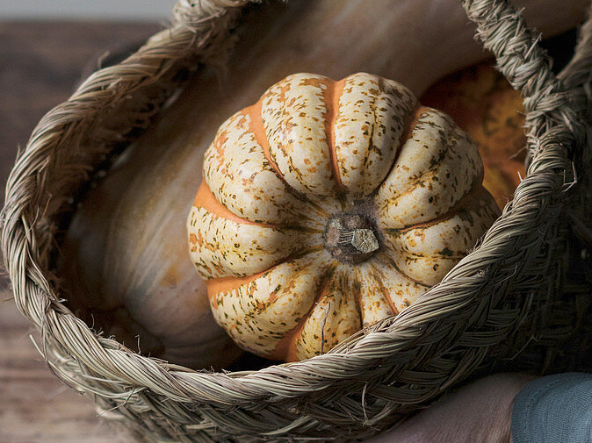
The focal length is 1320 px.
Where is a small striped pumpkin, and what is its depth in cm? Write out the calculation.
Location: (333, 212)
Edge pixels: (211, 293), (458, 128)
Size in pixels = sqrt((458 - 211)^2 + (293 - 128)^2) = 297 px
Real size: about 13.6 cm
Depth = focal length * real size / size in pixels = 1320 * 13.6 / 297 = 60.4 cm
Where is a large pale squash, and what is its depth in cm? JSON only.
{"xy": [326, 43], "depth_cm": 73.6}
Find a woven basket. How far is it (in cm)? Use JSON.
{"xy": [488, 296], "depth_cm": 57.6}
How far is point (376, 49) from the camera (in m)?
0.736
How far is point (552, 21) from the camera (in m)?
0.778
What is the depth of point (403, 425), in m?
0.601
